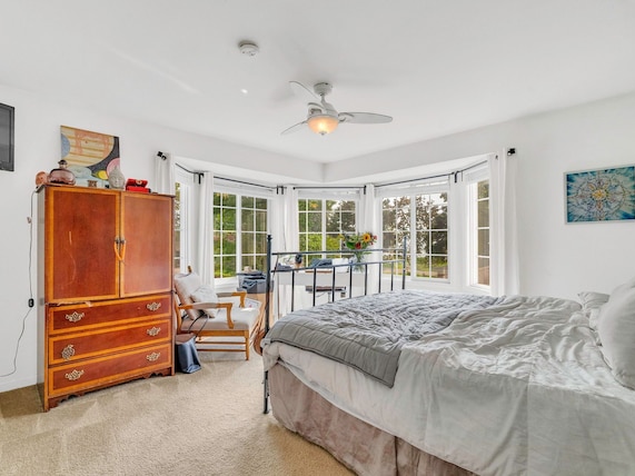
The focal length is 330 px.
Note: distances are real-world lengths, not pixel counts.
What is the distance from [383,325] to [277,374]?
736 millimetres

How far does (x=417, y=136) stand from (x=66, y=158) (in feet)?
11.9

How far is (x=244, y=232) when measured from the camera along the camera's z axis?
16.1 feet

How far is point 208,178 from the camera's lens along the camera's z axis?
423 cm

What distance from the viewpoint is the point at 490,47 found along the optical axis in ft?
7.05

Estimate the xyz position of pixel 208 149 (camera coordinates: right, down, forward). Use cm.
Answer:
(-131, -106, 385)

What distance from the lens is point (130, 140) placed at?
3219mm

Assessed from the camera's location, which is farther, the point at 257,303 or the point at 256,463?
the point at 257,303

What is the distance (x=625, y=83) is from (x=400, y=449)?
3214 millimetres

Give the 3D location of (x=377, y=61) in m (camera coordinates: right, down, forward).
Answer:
(0.41, -1.23, 2.29)

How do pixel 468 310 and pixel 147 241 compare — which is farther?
pixel 147 241

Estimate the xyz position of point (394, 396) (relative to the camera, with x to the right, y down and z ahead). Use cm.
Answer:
(33, 69, 144)

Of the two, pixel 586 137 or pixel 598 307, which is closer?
pixel 598 307

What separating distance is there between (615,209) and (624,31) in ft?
5.07

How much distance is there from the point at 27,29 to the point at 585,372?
3263 mm

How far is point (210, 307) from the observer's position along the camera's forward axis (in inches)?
118

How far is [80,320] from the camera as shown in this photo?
2.39 metres

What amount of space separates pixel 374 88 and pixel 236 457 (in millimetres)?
2736

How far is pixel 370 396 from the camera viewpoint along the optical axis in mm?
1508

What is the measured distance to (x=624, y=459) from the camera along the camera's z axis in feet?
3.33

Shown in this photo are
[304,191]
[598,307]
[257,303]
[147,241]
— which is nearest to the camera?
[598,307]

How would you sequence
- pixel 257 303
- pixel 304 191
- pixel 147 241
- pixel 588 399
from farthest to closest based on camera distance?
1. pixel 304 191
2. pixel 257 303
3. pixel 147 241
4. pixel 588 399

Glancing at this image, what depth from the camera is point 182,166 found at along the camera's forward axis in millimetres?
3967
